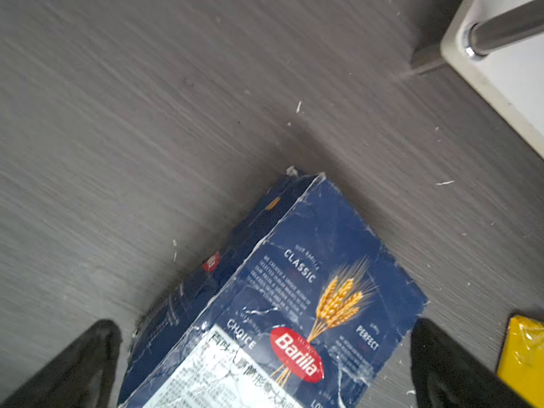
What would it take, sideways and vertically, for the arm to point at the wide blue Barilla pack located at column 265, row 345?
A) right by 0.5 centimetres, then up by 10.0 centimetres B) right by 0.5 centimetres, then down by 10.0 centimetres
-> B
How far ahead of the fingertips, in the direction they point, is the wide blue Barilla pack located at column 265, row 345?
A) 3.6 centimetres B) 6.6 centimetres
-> B
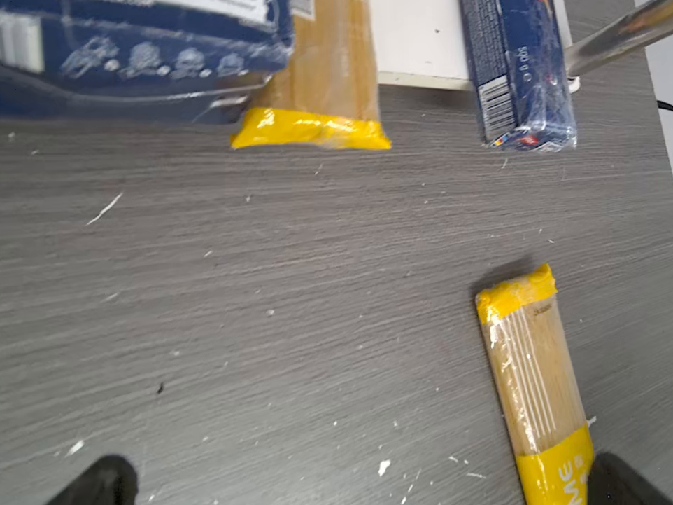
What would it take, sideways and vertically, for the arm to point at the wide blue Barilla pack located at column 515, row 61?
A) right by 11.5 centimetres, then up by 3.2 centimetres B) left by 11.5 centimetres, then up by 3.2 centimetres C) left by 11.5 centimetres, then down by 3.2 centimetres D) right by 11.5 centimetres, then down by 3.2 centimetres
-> A
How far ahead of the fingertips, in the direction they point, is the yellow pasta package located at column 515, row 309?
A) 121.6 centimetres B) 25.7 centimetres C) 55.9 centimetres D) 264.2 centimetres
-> B
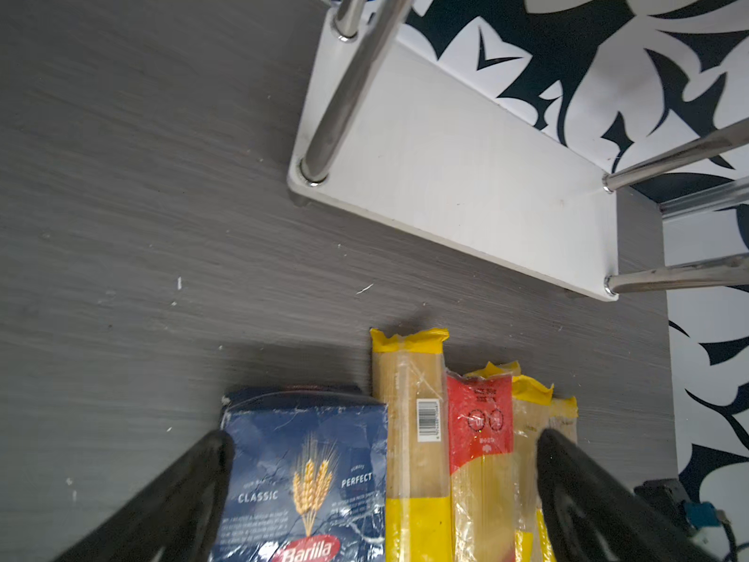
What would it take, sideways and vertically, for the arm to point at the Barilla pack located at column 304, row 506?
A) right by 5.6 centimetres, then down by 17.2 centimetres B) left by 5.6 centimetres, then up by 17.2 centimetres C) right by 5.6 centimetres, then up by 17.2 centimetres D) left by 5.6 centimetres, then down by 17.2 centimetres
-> D
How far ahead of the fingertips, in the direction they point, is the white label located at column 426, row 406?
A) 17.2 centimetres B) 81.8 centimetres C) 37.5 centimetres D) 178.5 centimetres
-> A
